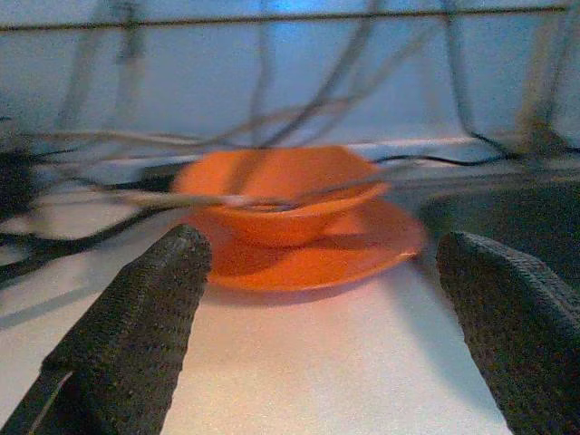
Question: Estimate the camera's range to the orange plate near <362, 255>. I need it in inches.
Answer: Close to 12.4 inches.

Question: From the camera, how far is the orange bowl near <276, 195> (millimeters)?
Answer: Depth: 386 millimeters.

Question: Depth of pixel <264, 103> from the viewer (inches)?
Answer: Somewhere near 18.8 inches.

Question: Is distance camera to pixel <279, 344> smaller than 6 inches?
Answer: no

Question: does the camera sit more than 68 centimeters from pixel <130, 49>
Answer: no

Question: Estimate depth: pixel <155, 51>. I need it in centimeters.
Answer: Close to 44.2 centimeters.

